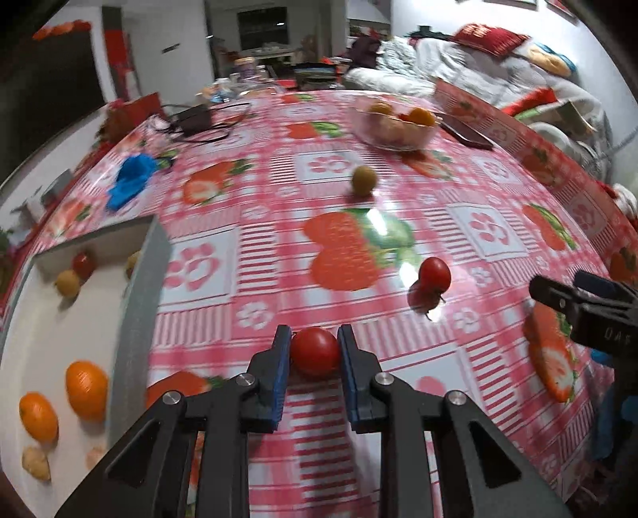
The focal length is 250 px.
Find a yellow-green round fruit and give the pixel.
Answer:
(364, 180)

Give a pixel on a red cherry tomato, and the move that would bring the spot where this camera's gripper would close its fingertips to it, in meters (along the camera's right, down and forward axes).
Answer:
(315, 351), offset (0.002, 0.001, -0.024)

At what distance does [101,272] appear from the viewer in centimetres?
16.0

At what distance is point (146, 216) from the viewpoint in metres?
0.15

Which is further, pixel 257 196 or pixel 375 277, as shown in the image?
pixel 257 196

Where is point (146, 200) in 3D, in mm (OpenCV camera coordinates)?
(-194, -84, 231)

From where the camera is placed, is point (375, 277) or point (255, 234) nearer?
point (375, 277)

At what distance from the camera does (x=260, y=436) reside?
3.80 inches

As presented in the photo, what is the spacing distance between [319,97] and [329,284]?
519mm

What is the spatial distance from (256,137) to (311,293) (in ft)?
0.90

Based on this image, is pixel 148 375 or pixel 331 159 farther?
pixel 331 159

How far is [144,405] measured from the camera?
0.10 meters

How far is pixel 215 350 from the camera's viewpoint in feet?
0.41

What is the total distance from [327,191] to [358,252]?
0.258 feet

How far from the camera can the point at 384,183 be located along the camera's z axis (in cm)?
22.2

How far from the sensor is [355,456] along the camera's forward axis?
3.52 inches

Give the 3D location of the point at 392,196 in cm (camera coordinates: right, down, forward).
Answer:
(7.3, -6.9, 20.7)

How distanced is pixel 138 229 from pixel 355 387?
18.5 centimetres

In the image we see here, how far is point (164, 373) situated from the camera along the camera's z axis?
116 millimetres

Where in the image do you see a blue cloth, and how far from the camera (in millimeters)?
(132, 181), 246 millimeters
